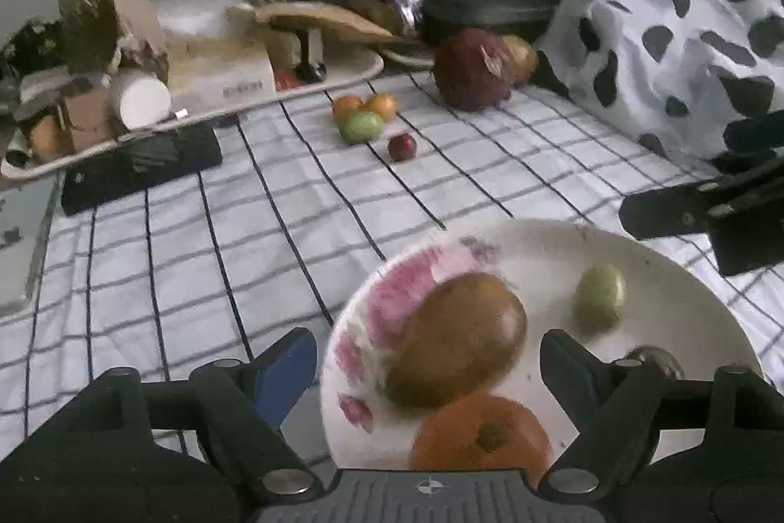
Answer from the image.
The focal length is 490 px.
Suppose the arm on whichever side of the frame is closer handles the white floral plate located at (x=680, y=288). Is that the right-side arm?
yes
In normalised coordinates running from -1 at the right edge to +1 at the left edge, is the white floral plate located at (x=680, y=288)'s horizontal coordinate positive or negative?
negative
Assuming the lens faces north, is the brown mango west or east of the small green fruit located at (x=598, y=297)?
west
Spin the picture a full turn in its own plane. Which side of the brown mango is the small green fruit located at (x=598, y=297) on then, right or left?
right
